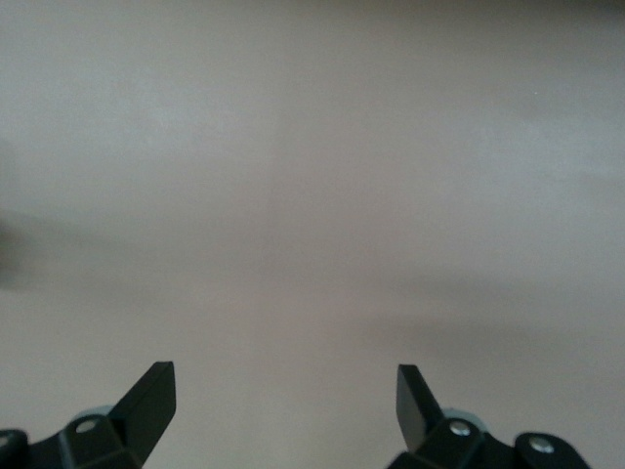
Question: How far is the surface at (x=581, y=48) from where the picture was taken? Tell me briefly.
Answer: Somewhere near 514 mm.

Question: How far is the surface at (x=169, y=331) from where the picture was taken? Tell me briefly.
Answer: Somewhere near 580 mm.

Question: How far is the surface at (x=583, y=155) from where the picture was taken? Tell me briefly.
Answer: Somewhere near 534 mm.

